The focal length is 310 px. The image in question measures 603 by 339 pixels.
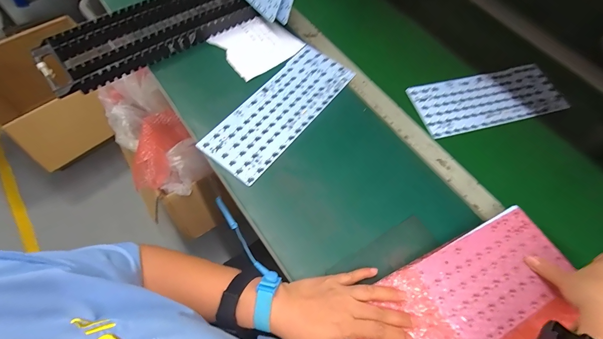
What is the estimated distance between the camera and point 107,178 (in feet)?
3.909

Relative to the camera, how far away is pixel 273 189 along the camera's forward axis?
0.481 metres

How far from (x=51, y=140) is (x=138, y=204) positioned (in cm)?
36.9

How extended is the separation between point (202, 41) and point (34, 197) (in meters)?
0.986

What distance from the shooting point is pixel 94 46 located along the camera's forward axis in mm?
597

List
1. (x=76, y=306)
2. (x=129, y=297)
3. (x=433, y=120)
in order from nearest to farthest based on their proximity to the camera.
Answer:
1. (x=76, y=306)
2. (x=129, y=297)
3. (x=433, y=120)

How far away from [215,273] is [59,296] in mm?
190

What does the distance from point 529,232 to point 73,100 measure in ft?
4.012

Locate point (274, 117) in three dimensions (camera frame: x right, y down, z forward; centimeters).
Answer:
(-4.9, -9.3, 55.0)

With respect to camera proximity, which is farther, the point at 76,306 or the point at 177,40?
the point at 177,40

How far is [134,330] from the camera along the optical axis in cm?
24.4

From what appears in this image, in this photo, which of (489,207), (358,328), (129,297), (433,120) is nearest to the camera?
(129,297)

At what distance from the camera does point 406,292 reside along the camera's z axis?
401 mm

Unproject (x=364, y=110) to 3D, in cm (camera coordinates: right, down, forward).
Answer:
(11.7, -11.0, 57.4)

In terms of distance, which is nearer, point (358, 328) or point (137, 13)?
point (358, 328)

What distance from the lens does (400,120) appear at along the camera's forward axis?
562 millimetres

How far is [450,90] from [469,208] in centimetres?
26.2

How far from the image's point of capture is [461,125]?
579 mm

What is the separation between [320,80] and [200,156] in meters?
0.443

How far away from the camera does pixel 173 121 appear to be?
3.224ft

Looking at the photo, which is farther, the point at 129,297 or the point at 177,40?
the point at 177,40

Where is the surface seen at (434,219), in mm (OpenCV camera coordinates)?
(200, 76, 465)

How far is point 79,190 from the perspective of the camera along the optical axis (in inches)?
45.82
